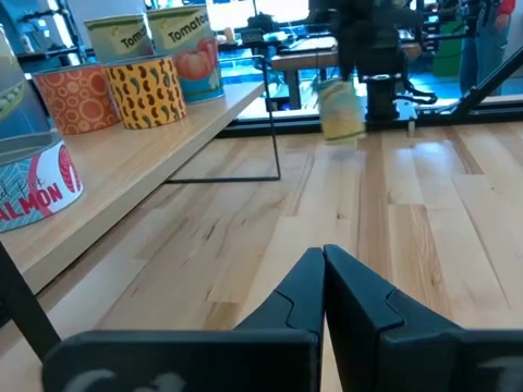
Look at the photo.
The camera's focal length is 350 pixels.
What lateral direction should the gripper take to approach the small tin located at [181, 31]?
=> Left.
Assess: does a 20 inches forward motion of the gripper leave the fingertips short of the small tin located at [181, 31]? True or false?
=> False.
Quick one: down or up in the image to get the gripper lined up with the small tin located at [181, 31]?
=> Up.
